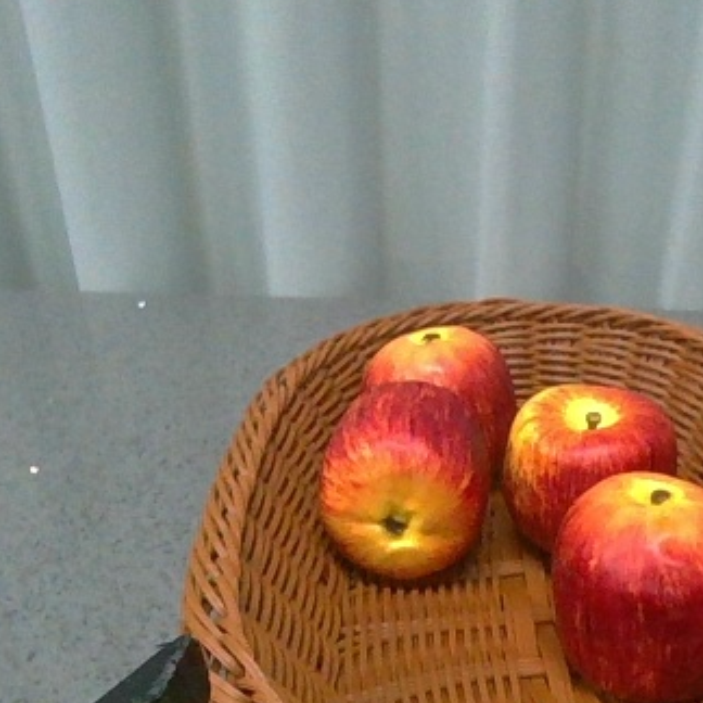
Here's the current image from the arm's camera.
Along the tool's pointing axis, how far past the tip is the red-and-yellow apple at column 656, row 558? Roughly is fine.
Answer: around 13 cm
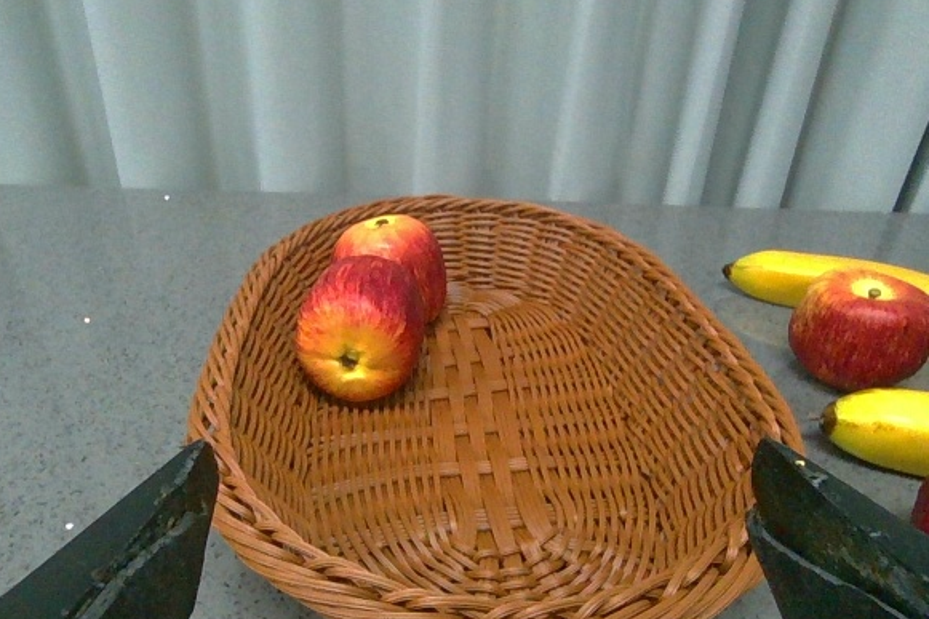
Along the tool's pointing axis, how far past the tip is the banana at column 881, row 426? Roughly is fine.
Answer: around 16 cm
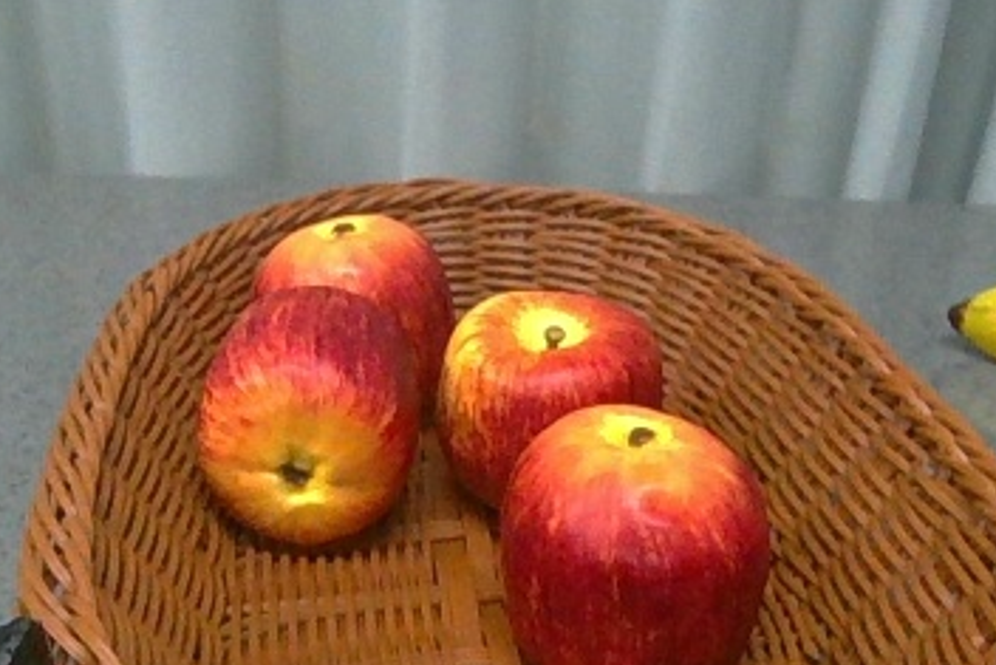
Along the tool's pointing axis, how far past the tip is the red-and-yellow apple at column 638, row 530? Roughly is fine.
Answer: around 13 cm
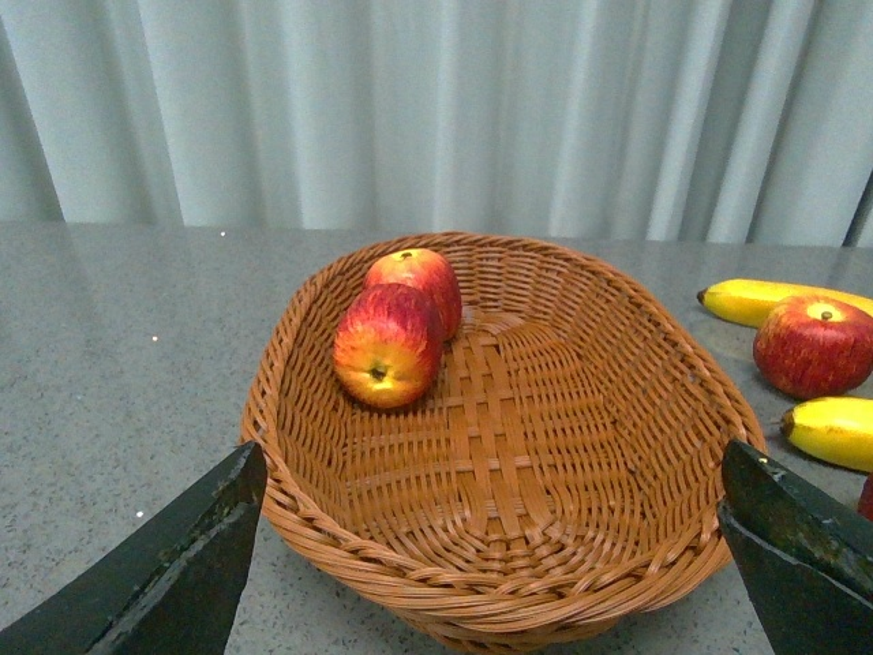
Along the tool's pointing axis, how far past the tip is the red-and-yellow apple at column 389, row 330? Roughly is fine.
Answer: around 19 cm
